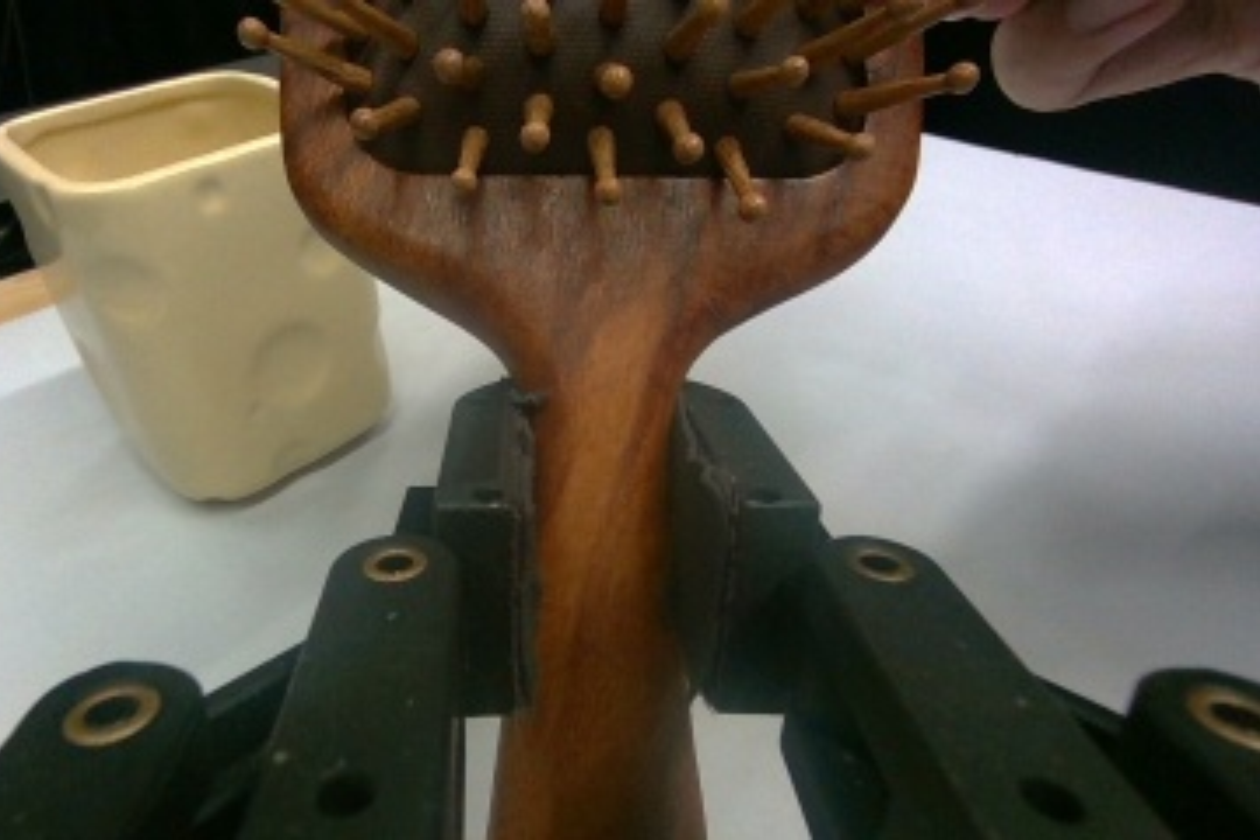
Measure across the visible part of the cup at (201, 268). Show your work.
Real size ≈ 13.1 cm
Edges: (115, 93), (299, 467)
Apparent size = sqrt((299 - 115)^2 + (467 - 93)^2) = 417 px
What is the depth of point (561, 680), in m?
0.083
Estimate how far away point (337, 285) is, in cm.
23.0
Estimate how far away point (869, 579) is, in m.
0.065
